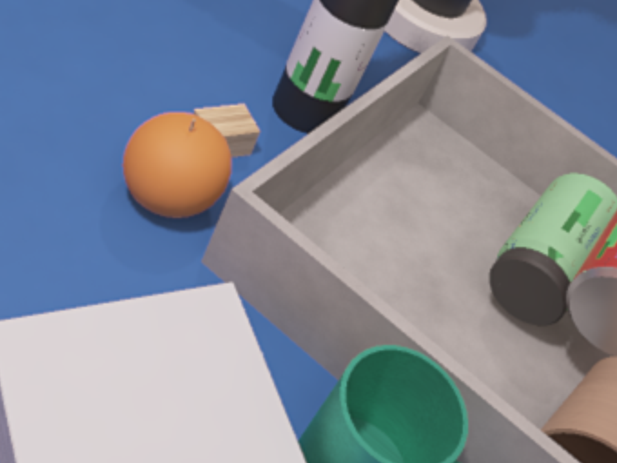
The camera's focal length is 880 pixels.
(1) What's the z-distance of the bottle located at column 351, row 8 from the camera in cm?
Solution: Somewhere near 63.5 cm.
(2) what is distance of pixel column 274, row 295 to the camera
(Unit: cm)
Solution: The camera is 58.5 cm from pixel column 274, row 295.
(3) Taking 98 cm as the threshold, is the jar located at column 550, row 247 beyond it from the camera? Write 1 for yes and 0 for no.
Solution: 0
